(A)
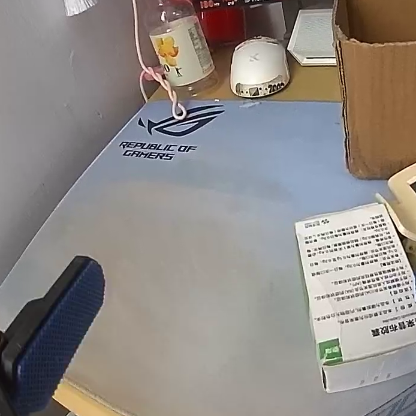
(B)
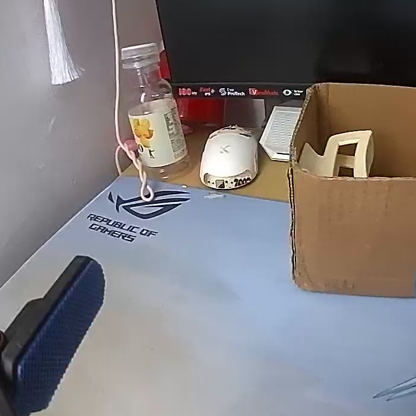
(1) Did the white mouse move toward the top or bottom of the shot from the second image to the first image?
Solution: top
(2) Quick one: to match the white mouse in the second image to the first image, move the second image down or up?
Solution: up
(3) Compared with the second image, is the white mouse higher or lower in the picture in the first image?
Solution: higher
